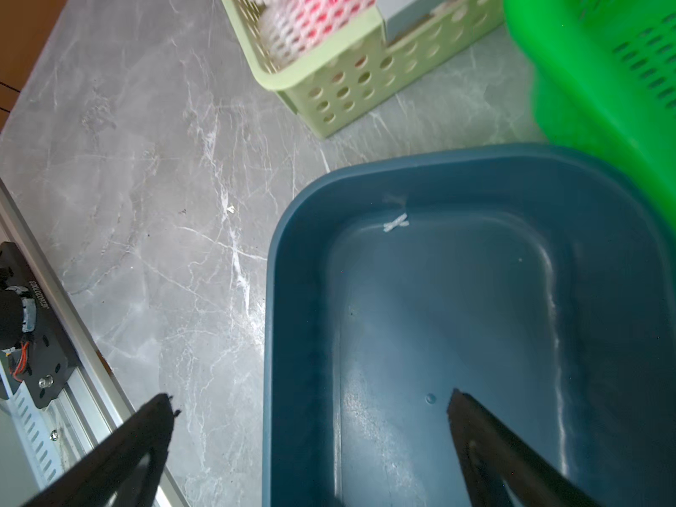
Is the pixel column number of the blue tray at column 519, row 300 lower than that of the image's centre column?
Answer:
no
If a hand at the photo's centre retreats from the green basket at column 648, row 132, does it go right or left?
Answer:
left
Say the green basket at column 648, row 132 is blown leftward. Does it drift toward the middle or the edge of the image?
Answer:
the middle
